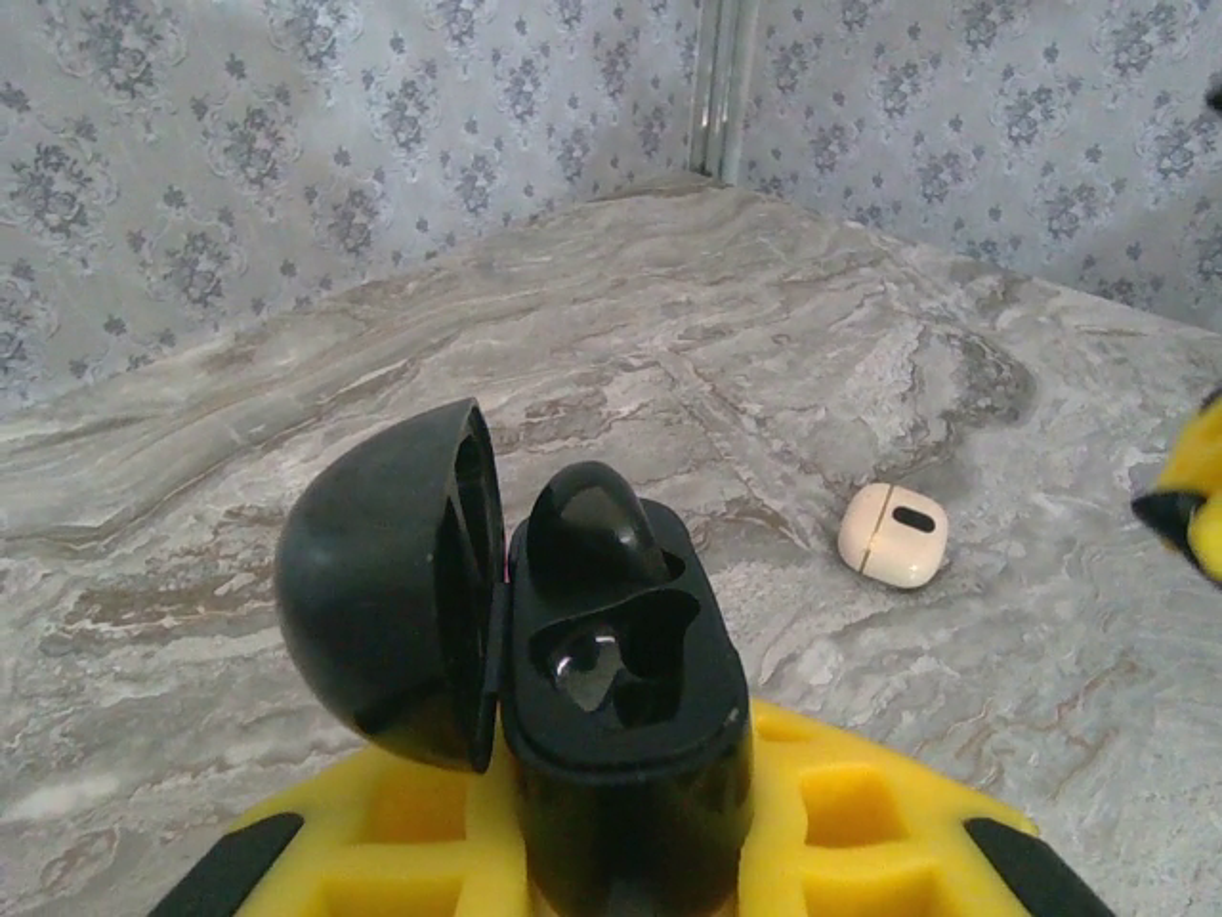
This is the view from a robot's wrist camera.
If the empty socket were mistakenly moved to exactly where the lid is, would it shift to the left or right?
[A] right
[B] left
B

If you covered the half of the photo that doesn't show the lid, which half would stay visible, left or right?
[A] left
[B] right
A

